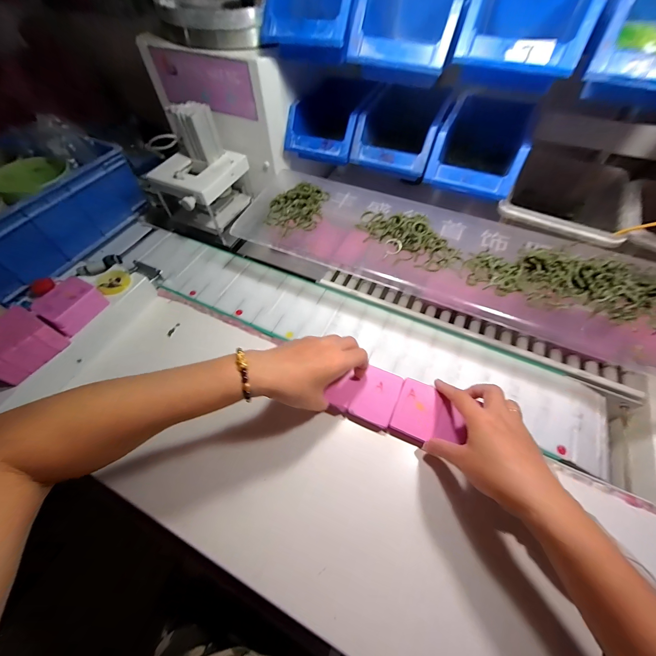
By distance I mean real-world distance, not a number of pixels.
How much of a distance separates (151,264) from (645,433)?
784 millimetres

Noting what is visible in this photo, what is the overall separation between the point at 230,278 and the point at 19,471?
35.8 centimetres

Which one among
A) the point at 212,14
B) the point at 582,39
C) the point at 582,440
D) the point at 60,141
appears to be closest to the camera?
the point at 582,39

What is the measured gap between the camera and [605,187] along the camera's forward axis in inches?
18.96

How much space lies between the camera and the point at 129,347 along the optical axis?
465mm

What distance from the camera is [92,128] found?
770 millimetres

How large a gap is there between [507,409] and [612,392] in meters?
0.207

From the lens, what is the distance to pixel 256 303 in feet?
1.558

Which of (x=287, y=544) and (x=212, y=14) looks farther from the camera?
(x=212, y=14)

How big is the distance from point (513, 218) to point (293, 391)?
0.400m

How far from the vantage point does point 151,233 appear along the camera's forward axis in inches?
23.38

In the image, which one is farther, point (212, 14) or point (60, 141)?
point (60, 141)

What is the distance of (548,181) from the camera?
1.699 ft

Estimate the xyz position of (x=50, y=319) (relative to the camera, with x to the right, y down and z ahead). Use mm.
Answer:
(-353, -10, 371)

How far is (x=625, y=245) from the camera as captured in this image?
1.311 ft

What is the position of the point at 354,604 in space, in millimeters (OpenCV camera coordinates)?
(29, 299, 315)

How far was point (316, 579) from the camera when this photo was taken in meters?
0.319

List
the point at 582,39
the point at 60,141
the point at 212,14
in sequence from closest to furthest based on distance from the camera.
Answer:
the point at 582,39
the point at 212,14
the point at 60,141

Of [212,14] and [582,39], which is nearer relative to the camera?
[582,39]

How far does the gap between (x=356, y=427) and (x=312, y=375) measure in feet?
0.389

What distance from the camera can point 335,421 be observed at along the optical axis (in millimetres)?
380

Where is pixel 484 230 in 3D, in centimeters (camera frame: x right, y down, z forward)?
(22.5, -14.0, 41.9)

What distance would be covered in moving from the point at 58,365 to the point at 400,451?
0.467m
